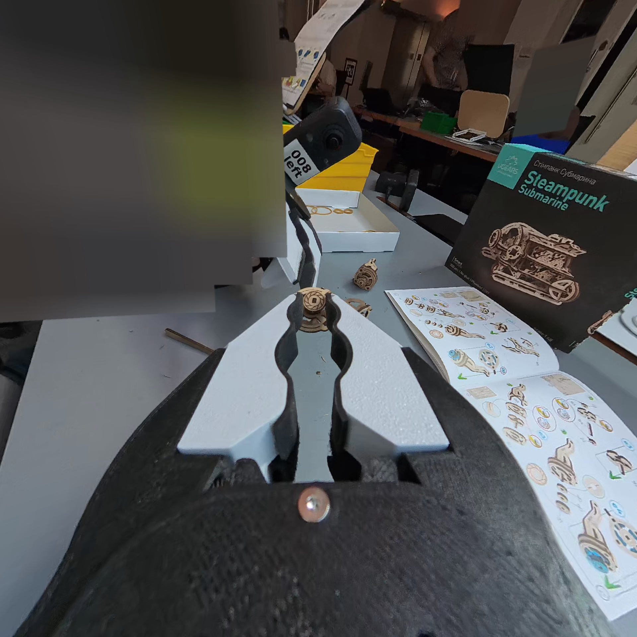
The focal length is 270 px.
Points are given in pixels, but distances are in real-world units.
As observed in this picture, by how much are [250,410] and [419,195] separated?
0.777m

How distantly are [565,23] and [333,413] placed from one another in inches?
220.27

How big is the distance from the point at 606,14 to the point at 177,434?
17.535ft

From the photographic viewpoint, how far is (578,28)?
310.5 centimetres

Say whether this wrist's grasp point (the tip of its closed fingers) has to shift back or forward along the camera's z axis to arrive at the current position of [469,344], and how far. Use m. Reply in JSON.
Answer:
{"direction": "forward", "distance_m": 0.131}

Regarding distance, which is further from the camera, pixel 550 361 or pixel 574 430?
pixel 550 361

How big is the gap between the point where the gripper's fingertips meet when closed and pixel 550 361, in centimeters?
29.3

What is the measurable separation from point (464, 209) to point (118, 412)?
8.819 feet

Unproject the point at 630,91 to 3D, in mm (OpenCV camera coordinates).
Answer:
(3397, -2479, 2913)

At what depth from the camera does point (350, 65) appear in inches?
168.30

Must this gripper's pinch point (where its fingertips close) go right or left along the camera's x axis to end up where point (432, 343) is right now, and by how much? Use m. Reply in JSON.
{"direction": "right", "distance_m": 0.121}

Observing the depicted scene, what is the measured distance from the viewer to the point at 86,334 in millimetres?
250

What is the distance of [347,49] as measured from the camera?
4752 mm

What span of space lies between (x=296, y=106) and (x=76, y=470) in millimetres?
1226

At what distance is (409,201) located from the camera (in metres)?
0.579

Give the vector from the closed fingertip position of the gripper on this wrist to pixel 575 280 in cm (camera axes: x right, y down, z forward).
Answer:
(27.6, -2.7, 13.2)

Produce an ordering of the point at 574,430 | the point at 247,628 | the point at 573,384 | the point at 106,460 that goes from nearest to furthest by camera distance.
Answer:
1. the point at 247,628
2. the point at 106,460
3. the point at 574,430
4. the point at 573,384

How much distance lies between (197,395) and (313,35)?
144.7 cm

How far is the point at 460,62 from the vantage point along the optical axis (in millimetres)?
4239

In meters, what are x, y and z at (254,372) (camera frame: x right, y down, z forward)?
(-0.020, 0.017, 0.085)

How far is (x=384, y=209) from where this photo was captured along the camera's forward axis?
0.590m

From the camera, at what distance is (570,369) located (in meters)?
0.295

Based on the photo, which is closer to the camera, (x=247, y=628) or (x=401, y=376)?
(x=247, y=628)

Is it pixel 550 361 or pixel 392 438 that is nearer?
pixel 392 438

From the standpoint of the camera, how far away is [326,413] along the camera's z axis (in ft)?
0.732

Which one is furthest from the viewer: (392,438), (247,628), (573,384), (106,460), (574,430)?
(573,384)

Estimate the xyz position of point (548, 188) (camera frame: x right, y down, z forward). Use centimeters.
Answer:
(25.0, -14.1, 29.0)
